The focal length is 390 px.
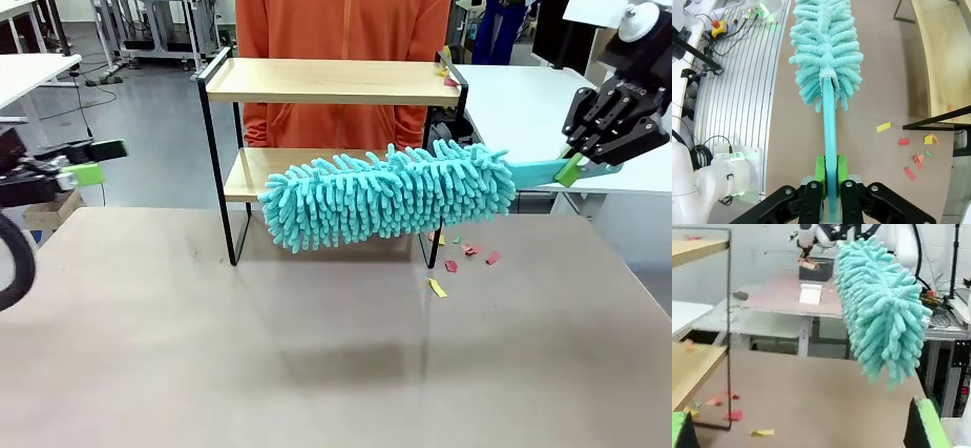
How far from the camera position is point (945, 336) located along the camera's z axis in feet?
6.327

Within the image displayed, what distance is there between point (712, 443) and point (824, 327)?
202.3 cm

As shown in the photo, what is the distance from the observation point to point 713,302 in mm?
3677

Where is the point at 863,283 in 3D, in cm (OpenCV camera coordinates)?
(4.2, -5.1, 37.9)

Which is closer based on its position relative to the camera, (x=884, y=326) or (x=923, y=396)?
(x=884, y=326)

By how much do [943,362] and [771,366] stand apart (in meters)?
1.341

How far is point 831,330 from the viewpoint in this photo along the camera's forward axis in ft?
8.686

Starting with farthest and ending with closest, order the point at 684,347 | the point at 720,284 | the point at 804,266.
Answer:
the point at 720,284, the point at 804,266, the point at 684,347

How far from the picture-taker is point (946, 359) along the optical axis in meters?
2.036

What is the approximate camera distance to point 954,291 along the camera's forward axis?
8.036 feet

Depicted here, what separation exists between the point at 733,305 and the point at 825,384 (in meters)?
1.602

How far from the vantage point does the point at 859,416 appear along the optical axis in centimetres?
77.3

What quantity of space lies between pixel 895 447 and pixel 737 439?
0.278m

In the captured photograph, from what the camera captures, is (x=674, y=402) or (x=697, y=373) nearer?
(x=674, y=402)

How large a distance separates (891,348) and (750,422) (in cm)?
46.0

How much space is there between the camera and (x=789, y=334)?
2.029m

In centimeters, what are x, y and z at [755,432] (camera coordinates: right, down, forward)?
(-11.7, 17.6, 69.1)

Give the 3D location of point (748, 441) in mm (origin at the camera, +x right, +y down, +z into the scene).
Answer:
(-124, 185, 663)

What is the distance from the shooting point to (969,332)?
196.3 cm

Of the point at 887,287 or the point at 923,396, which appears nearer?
the point at 887,287

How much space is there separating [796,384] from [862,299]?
0.568 metres

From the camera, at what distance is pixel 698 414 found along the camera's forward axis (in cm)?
73.2

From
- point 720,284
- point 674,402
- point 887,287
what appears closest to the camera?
point 887,287
